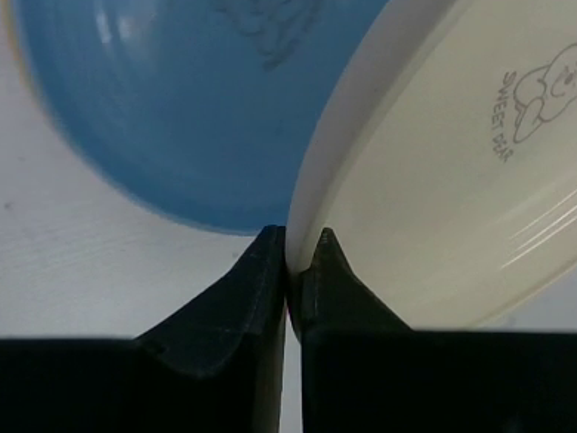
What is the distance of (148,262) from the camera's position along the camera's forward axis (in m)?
0.34

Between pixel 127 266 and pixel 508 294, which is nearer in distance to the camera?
pixel 508 294

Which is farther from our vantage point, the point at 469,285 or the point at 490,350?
the point at 469,285

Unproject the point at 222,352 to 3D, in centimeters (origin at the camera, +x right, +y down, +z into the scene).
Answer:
(-0.8, 1.6, 7.1)

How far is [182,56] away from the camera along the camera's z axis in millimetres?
273

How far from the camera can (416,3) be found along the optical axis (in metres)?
0.09

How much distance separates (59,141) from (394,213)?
20.4 centimetres

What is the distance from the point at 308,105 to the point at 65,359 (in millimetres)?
268

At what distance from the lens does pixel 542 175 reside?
195mm

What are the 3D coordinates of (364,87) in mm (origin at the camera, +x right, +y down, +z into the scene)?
(14, -23, 102)

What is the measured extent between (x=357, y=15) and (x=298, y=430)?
0.27 meters

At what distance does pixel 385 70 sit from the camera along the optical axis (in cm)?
9.7

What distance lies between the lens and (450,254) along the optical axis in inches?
7.89

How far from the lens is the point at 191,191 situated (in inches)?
10.85

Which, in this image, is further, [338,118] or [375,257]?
[375,257]

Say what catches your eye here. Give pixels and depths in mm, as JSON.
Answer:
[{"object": "cream plate", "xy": [552, 93], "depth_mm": 161}]

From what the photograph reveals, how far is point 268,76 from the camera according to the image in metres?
0.29

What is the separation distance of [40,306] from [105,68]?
14.3 centimetres
